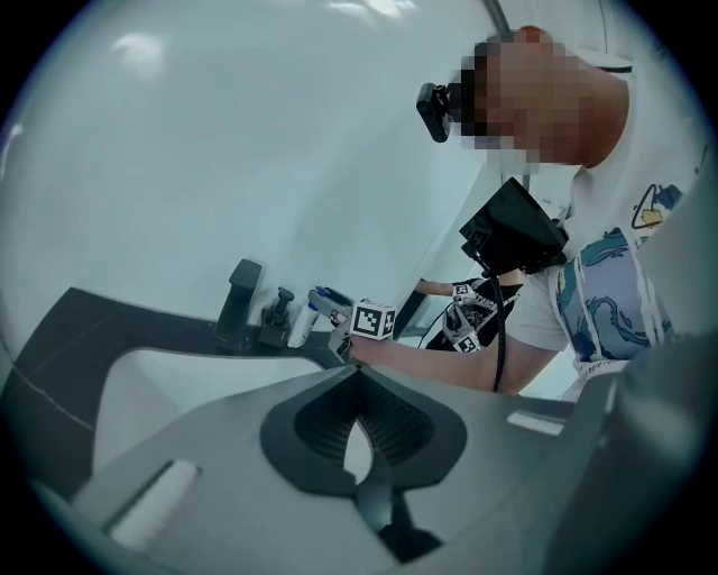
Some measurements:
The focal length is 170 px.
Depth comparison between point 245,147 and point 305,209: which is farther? Point 305,209 is farther.
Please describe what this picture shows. A person in a white shirt, wearing a head-mounted device and with marker cubes near the hands, reaches toward several small items on a dark countertop beside a white basin, with a gripper in the foreground.
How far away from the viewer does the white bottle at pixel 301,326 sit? The depth is 38.9 cm.
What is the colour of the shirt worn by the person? Mostly white
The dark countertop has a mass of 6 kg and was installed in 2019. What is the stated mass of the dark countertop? 6 kg
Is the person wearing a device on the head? Yes, it is.
